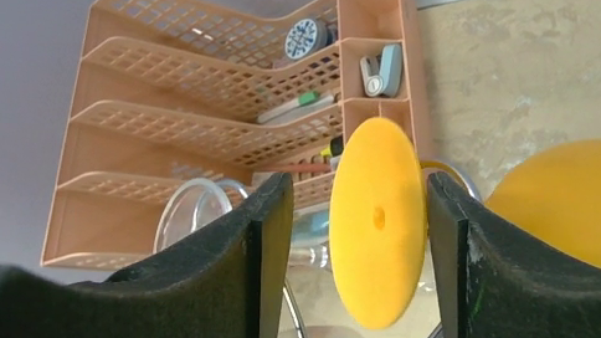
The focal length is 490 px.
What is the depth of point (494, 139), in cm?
52.7
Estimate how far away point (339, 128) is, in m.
0.63
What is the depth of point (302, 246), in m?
0.60
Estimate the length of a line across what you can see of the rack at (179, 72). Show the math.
True size ~ 41.0 cm
Opposite edges: (67, 125), (427, 127)
Size in pixels = sqrt((427 - 67)**2 + (127 - 125)**2) = 360 px
